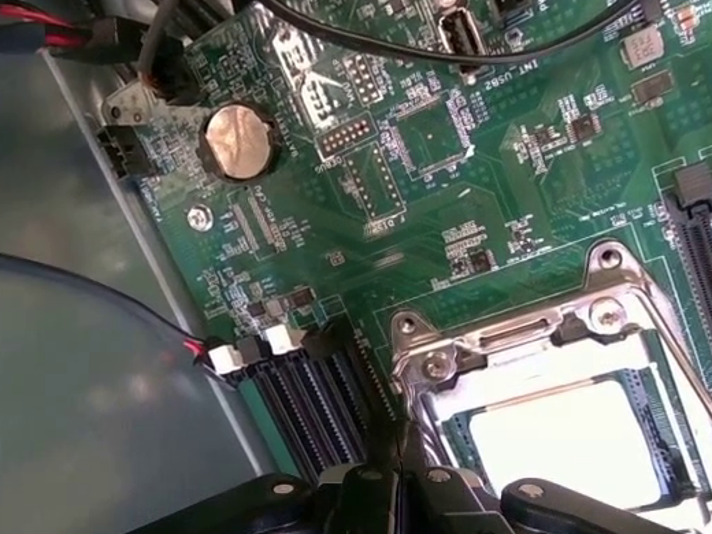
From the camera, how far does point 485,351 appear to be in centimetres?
14.5

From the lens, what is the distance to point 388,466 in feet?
0.385

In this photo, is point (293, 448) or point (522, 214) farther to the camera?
point (293, 448)

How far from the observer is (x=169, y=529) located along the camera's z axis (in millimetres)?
87

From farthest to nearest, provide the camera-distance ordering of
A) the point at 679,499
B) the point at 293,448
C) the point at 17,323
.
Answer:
the point at 293,448
the point at 679,499
the point at 17,323

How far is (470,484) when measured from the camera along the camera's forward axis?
0.355ft

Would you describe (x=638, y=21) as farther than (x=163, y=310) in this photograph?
No

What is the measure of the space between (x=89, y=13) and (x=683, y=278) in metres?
0.189

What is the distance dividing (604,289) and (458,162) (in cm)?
4.9

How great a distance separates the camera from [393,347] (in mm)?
158

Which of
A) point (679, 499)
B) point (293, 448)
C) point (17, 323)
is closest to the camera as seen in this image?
point (17, 323)

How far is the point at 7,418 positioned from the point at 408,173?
110 millimetres

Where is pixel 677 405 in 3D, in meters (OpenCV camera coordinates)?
(0.083, 0.036, 0.137)

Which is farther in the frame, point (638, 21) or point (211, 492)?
point (211, 492)

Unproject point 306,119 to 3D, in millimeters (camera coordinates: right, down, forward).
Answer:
(-14, -40, 150)

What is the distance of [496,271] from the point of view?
0.146 metres

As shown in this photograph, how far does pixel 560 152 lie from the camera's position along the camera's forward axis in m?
0.134

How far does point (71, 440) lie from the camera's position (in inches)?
4.80

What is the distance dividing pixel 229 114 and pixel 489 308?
3.52 inches

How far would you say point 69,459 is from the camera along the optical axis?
0.119 metres

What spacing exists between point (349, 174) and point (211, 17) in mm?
63

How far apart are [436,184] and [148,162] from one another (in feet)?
0.287

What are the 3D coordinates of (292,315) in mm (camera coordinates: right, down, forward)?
(-20, 15, 166)
